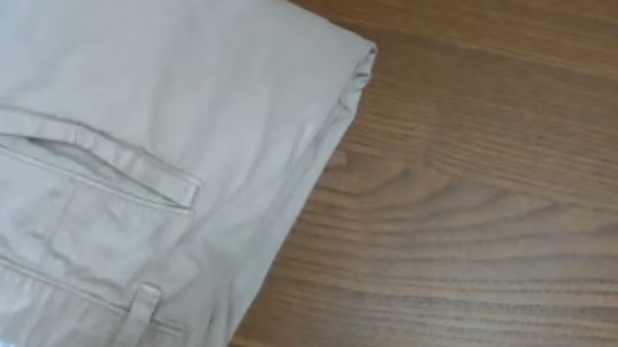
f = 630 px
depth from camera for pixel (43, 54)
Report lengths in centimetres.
It's 36.5cm away.

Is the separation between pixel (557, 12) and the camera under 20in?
yes

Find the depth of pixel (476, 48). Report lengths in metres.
Depth: 0.404m.

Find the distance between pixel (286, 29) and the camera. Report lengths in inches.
Maybe 13.7in.

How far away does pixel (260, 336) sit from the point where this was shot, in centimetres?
Around 35.8cm.

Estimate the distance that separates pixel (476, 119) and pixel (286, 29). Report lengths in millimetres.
Roughly 133mm in a straight line.

